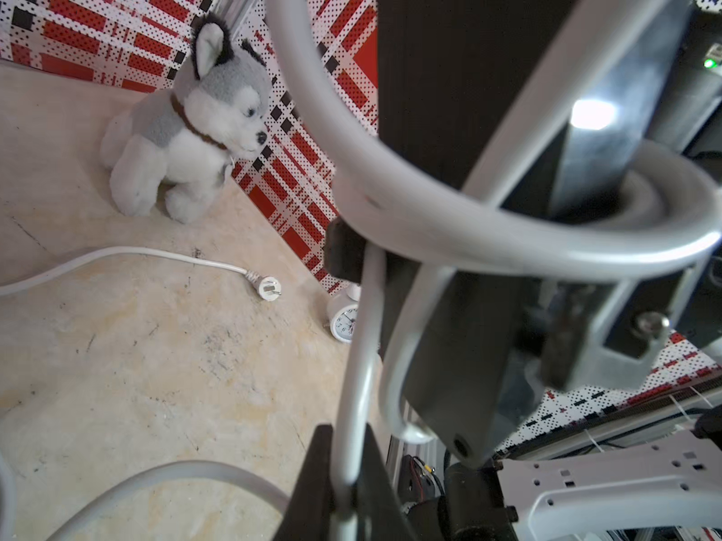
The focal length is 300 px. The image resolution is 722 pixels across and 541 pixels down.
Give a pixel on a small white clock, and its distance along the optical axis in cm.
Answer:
(343,321), 51.6 cm

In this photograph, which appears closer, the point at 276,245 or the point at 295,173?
the point at 276,245

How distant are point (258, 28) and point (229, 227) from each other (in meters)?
0.368

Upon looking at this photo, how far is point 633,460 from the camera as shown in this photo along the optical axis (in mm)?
325

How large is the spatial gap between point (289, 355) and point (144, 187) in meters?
0.279

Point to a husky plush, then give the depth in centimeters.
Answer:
[192,136], 34.7 centimeters

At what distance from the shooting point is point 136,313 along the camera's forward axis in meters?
0.302

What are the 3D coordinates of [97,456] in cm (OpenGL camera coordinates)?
(-20.5, -13.5, -22.2)

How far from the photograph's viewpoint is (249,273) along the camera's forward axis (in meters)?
0.459

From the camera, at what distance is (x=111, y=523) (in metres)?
0.210

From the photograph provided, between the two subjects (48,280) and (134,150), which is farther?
(134,150)

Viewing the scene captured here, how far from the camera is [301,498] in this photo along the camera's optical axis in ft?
0.215

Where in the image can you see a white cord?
(512, 235)

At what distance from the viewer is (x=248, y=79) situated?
32.8cm

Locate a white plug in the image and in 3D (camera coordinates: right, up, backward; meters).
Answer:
(269, 287), at (-0.140, -0.024, -0.453)

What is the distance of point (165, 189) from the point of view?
0.408 meters

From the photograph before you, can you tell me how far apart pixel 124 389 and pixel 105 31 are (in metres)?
0.515

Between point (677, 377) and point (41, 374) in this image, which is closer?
point (41, 374)

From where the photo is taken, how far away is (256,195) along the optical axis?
66.1 cm

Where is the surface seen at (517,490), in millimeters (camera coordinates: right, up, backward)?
(165, -219, -338)

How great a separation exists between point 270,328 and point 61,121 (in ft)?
1.203
